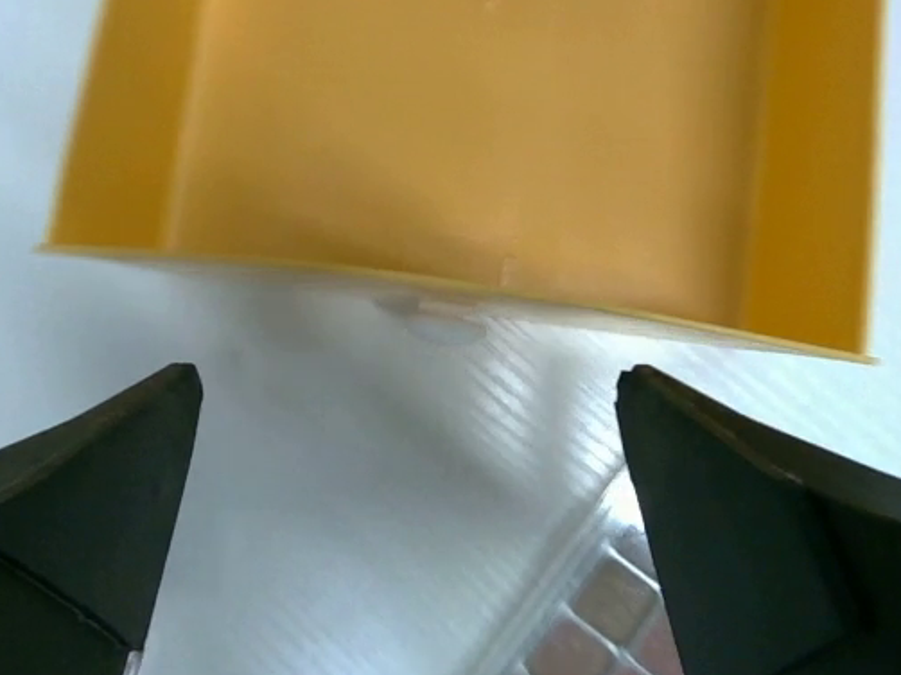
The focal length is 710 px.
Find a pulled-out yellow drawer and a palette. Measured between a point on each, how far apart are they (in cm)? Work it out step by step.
Pulled-out yellow drawer: pixel (498, 38), depth ~ 22.1 cm
Palette: pixel (607, 647), depth ~ 19.8 cm
Offset in the image plane ~ 18.2 cm
Depth offset = 22.1 - 19.8 = 2.3 cm
Distance = sqrt(offset in the image plane**2 + depth offset**2) = sqrt(18.2**2 + 2.3**2) = 18.3 cm
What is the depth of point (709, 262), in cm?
21.2
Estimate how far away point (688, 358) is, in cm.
20.9
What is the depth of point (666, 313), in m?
0.210
